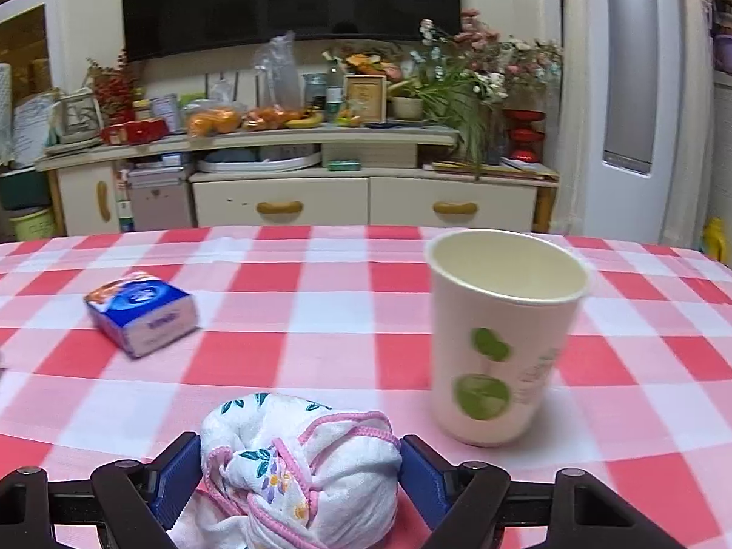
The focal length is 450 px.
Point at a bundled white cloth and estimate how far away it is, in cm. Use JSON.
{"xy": [302, 484], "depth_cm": 10.8}
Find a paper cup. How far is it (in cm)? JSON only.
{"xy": [505, 338], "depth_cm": 14.3}
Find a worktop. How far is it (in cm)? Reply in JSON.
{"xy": [326, 314], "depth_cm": 28.0}
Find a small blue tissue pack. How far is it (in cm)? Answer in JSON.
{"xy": [141, 311], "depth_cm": 24.2}
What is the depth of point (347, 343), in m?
0.252
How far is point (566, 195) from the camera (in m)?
1.111
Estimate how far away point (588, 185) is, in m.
1.040
